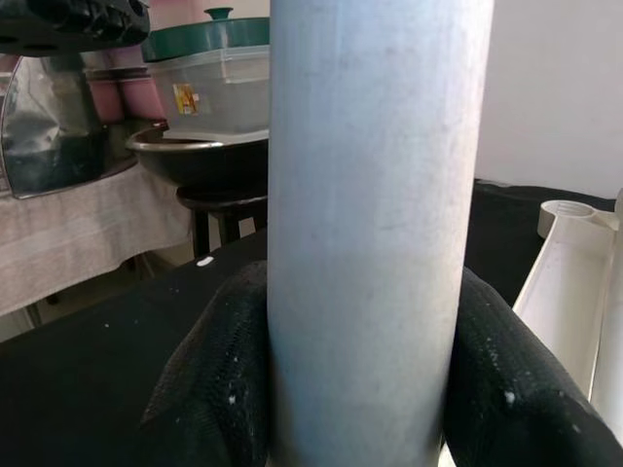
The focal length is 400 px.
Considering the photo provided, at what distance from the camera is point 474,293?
0.231 ft

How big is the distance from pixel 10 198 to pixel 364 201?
3.014ft

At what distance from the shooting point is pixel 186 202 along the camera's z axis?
0.717m

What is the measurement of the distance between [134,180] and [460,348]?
95.8cm

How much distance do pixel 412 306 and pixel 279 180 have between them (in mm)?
28

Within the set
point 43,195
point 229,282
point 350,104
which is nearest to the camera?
point 350,104

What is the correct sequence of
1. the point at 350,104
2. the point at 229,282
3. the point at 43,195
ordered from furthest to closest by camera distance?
the point at 43,195 > the point at 229,282 > the point at 350,104

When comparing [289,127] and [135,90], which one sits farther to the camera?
[135,90]

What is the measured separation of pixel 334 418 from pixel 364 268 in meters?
0.026

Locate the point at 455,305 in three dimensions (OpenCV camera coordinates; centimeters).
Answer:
(2.4, 1.2, 6.4)

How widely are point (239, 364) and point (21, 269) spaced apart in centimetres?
92.9

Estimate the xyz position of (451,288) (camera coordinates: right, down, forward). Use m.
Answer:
(0.022, 0.009, 0.062)

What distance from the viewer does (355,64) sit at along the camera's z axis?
0.053 m

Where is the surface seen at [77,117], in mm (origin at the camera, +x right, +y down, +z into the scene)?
(-497, -241, 831)

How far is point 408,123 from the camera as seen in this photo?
0.178 feet

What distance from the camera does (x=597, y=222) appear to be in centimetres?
41.5

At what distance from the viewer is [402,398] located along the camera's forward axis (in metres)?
0.062

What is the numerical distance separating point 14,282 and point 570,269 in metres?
0.936

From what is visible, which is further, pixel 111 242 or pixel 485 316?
pixel 111 242

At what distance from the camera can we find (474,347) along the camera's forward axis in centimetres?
6.2

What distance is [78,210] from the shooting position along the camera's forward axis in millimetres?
845

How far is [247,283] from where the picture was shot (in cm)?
7.5
